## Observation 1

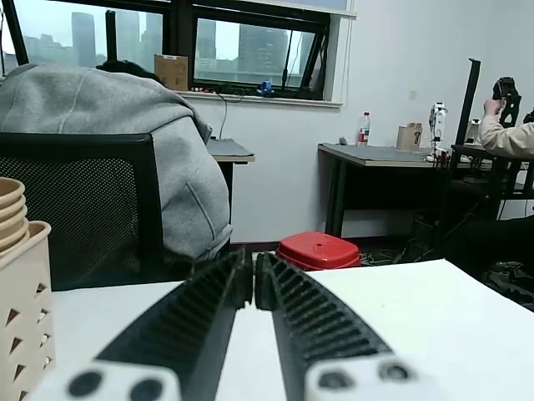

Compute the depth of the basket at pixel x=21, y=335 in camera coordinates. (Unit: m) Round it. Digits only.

0.2

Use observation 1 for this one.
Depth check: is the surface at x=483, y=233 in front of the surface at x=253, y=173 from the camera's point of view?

Yes

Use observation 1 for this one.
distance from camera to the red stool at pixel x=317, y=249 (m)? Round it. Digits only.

1.1

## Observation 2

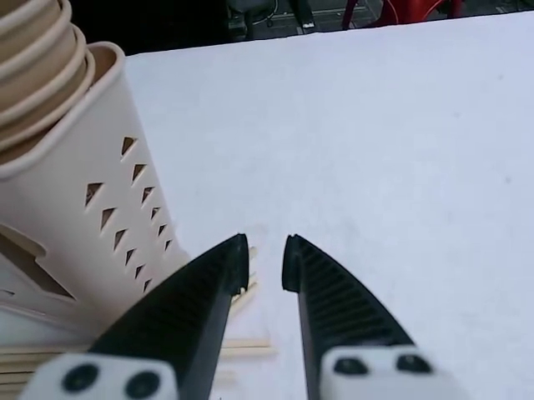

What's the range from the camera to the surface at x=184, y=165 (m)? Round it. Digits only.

0.3

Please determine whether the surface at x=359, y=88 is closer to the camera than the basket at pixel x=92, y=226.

No

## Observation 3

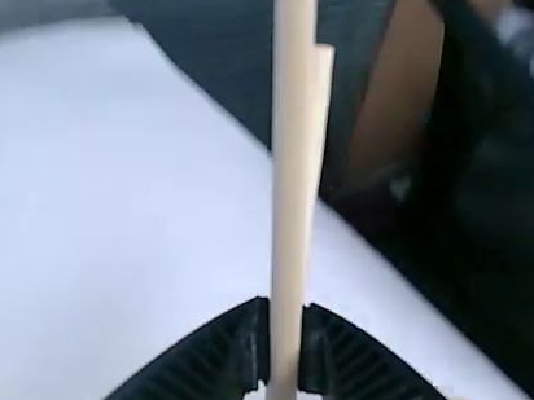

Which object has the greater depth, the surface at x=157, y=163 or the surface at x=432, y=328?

surface at x=157, y=163

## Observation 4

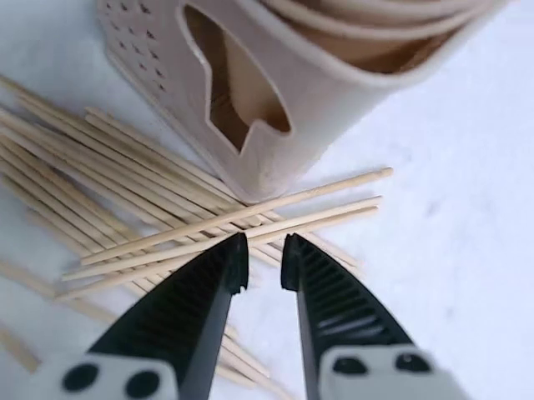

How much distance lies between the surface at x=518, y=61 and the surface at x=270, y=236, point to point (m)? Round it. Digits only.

0.2

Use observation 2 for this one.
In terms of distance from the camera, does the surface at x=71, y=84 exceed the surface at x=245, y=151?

No

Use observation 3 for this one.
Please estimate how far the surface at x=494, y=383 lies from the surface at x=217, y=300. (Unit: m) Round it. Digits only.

0.2

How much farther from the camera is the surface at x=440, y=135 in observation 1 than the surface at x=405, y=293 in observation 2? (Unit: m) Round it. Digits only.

1.2

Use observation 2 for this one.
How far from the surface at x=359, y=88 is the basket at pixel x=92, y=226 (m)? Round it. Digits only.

0.3

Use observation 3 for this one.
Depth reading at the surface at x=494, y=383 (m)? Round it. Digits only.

0.5

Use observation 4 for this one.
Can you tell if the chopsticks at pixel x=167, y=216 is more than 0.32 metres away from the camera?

No

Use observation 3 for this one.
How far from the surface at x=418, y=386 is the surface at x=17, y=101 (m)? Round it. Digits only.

0.6

